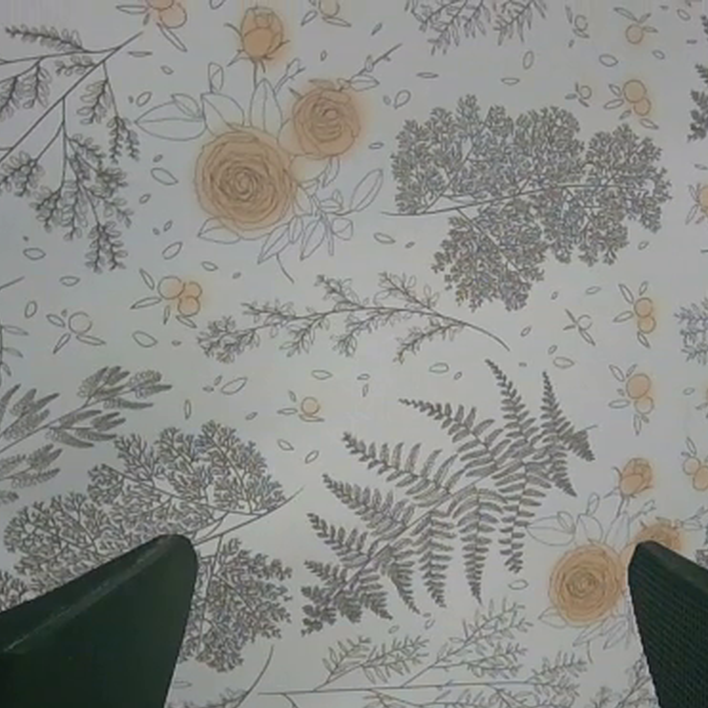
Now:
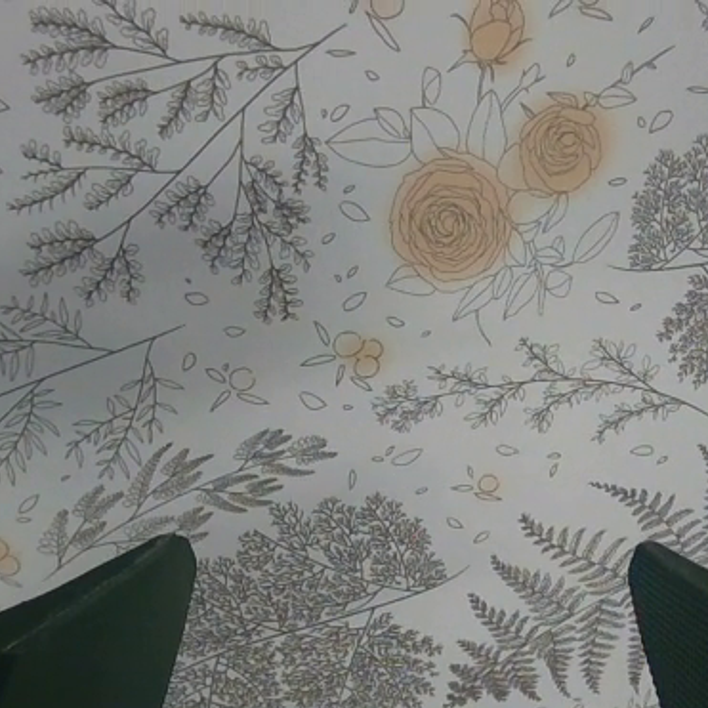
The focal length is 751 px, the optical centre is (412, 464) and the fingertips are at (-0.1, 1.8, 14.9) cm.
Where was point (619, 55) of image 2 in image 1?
[360, 51]
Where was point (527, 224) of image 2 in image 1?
[308, 181]
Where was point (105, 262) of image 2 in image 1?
out of view
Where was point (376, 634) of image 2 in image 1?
[227, 561]
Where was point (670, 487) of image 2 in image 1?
[470, 400]
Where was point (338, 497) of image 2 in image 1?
[177, 426]
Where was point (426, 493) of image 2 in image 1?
[255, 418]
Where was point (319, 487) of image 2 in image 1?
[158, 418]
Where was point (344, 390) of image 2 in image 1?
[171, 327]
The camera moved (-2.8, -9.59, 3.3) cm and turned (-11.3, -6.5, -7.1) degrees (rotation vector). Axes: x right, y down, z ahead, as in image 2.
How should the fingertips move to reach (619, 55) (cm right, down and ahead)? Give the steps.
Same point in image 1: (360, 51)
Lens distortion: small
With the camera's turn undone = (360, 51) rotated by (11.3, 6.5, 7.1) degrees = (513, -168)
Shift in y = -168 − 55 = -223 px
Pixels from centre = -168 − 464 = -632 px
Depth = (focal length × move down − pixels from centre × move ahead) ÷ shift = (751 × (-9.59) − (-632) × 3.3) ÷ (-223) = (-7202.09 − (-2085.6)) ÷ (-223) = -5116.49 ÷ (-223) = 22.9 cm
Right of the camera ≈ 6.4 cm
Down from the camera ≈ -12.6 cm
Offset = (right, down, depth) − fingertips = (6.4, -12.6, 22.9) − (-0.1, 1.8, 14.9) = (6.5, -14.4, 8.0) cm
If I closed now, would that point be between the fingertips? no
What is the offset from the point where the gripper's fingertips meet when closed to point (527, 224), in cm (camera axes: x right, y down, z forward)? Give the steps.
Same point in image 1: (308, 181)
Lens distortion: small
With the camera's turn undone = (308, 181) rotated by (11.3, 6.5, 7.1) degrees = (437, -8)
Shift in y = -8 − 224 = -232 px
Pixels from centre = -8 − 464 = -472 px
Depth = (focal length × move down − pixels from centre × move ahead) ÷ shift = (751 × (-9.59) − (-472) × 3.3) ÷ (-232) = (-7202.09 − (-1557.6)) ÷ (-232) = -5644.49 ÷ (-232) = 24.3 cm
Right of the camera = (x − centre x) × depth ÷ focal length = (527 − 412) × 24.3 ÷ 751 = 3.7 cm
Down from the camera = (y − centre y) × depth ÷ focal length = (224 − 464) × 24.3 ÷ 751 = -7.8 cm
Offset = (right, down, depth) − fingertips = (3.7, -7.8, 24.3) − (-0.1, 1.8, 14.9) = (3.8, -9.6, 9.4) cm
If I closed now, would that point be between the fingertips? no
